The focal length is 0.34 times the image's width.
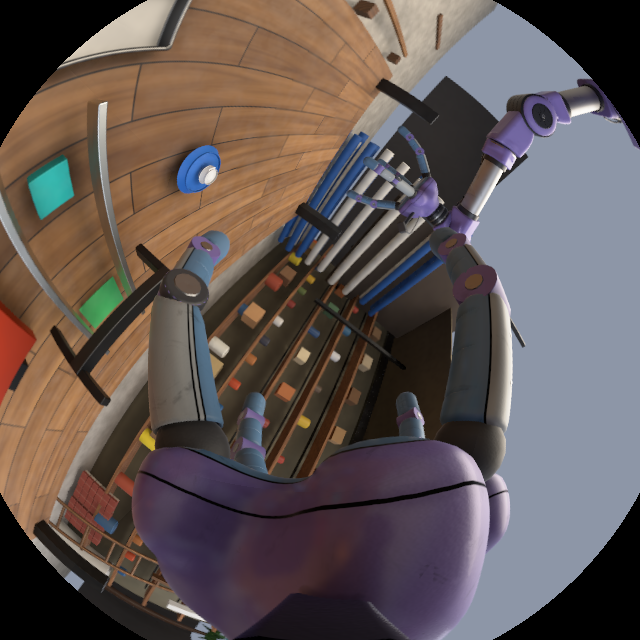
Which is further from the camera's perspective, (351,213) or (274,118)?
(351,213)

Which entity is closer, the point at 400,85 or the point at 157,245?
the point at 157,245

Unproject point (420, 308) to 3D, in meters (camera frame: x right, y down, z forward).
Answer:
(1.858, -0.213, 3.763)

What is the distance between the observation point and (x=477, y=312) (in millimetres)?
62

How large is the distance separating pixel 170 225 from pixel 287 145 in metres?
0.408

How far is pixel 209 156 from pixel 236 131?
11.0 cm

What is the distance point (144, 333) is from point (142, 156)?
488mm

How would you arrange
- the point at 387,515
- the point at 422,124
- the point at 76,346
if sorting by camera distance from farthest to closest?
the point at 422,124 > the point at 76,346 > the point at 387,515

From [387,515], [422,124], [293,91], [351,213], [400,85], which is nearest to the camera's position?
[387,515]

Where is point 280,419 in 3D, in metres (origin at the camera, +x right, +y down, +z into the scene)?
(-0.590, 1.485, 3.008)

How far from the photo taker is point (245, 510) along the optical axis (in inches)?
1.27

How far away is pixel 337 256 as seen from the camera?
10.629m

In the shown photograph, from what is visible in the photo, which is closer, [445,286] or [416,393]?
[416,393]

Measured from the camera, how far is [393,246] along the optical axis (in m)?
2.941

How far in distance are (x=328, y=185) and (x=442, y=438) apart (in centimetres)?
325.7

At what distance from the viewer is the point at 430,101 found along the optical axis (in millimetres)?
4059

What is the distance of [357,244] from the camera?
11.256ft

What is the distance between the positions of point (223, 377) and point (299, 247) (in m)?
2.460

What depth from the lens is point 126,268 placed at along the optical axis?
0.225 m

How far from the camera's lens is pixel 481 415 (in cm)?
4.2

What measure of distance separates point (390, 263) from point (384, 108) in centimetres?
329.9

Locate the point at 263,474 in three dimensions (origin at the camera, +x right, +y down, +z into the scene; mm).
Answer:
(-15, 41, 47)

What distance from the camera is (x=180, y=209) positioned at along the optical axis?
34.2 cm
